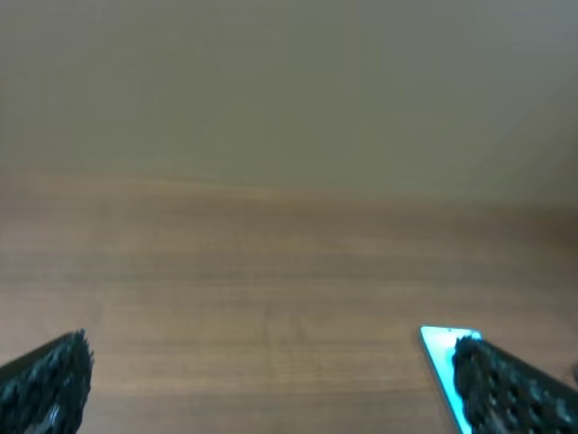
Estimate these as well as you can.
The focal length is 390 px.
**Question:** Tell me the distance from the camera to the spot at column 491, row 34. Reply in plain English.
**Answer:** It's about 59.1 centimeters away.

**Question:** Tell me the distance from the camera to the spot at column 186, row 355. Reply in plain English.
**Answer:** It's about 35.1 centimeters away.

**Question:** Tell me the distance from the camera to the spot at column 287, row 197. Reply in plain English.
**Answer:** It's about 64.7 centimeters away.

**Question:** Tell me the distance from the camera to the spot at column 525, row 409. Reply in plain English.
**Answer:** It's about 7.3 centimeters away.

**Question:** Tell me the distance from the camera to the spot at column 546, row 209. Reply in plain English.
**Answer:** It's about 77.1 centimeters away.

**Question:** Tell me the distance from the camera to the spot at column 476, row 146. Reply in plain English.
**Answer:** It's about 69.1 centimeters away.

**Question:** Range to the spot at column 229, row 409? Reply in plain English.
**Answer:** It's about 31.4 centimeters away.

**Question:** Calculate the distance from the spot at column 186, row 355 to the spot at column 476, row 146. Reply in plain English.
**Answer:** About 59.7 centimeters, straight-line.

